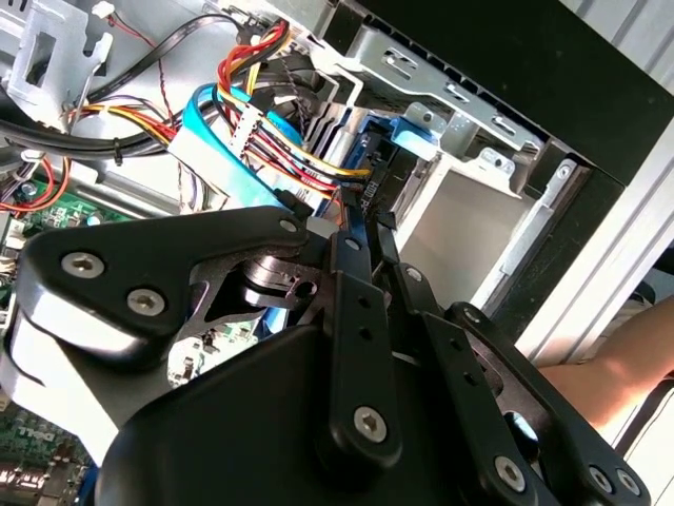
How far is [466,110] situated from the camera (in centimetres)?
14.7

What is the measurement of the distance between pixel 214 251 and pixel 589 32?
0.143m

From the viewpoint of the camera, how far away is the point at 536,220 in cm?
16.8

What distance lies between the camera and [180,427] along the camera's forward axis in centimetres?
5.8

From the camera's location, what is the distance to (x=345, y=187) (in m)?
0.161

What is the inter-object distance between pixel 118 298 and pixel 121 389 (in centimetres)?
1.4

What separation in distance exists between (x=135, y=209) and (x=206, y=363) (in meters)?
0.133

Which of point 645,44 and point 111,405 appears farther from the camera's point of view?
point 645,44

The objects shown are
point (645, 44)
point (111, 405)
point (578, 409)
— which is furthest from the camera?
point (578, 409)

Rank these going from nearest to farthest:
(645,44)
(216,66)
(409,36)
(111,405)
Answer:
(111,405) < (409,36) < (216,66) < (645,44)

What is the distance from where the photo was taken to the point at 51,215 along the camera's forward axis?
0.906 feet

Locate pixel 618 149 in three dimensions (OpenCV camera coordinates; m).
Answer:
(0.108, -0.039, 0.156)

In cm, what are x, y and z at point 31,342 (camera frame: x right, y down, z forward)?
(-5.1, 1.5, 6.9)

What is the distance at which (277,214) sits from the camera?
0.365 feet

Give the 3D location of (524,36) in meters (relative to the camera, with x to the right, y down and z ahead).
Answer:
(0.062, -0.070, 0.136)

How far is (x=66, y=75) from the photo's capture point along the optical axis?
21.4 cm

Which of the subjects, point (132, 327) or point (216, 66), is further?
point (216, 66)

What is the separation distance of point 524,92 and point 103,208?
0.265 m

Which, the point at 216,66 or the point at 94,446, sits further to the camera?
the point at 216,66

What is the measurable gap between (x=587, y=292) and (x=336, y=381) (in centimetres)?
41.3

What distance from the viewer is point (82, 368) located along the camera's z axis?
2.56 inches

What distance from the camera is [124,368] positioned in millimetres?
68

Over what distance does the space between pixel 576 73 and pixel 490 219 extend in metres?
0.080
